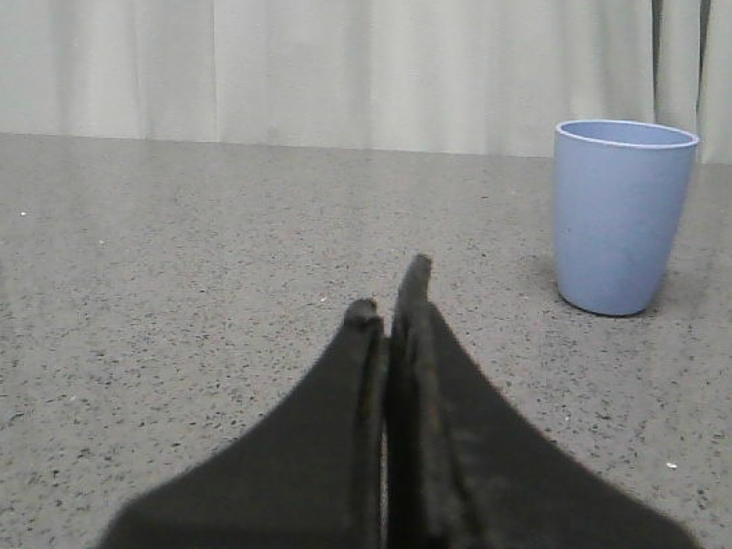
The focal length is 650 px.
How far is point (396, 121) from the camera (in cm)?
79.2
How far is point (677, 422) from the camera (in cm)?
29.3
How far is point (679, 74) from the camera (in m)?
0.769
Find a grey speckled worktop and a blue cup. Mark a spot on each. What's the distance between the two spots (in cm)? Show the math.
Grey speckled worktop: at (173, 309), depth: about 37.7 cm
Blue cup: at (625, 218), depth: about 36.2 cm
Difference in the image plane: about 25.9 cm
Depth difference = 37.7 - 36.2 = 1.5 cm
Distance = sqrt(difference in the image plane^2 + depth difference^2) = sqrt(25.9^2 + 1.5^2) = 25.9 cm
